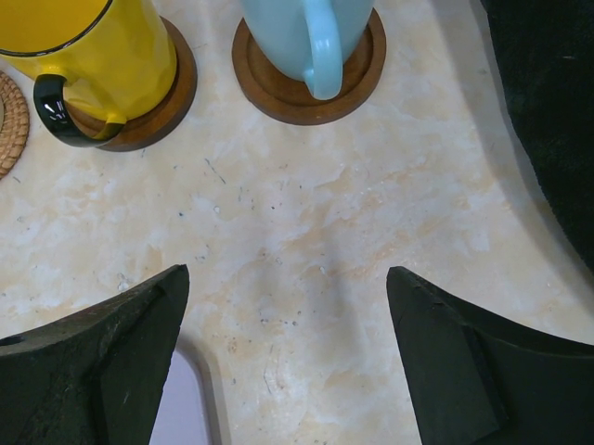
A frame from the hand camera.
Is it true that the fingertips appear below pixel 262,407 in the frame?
Nope
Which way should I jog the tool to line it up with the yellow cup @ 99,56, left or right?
Left
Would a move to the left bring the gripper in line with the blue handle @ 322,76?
Nope
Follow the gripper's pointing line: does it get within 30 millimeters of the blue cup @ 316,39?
Nope
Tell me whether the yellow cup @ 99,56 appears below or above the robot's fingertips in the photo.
Above
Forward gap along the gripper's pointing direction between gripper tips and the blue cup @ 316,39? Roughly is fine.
About 80 millimeters
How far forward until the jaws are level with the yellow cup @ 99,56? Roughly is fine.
About 111 millimeters
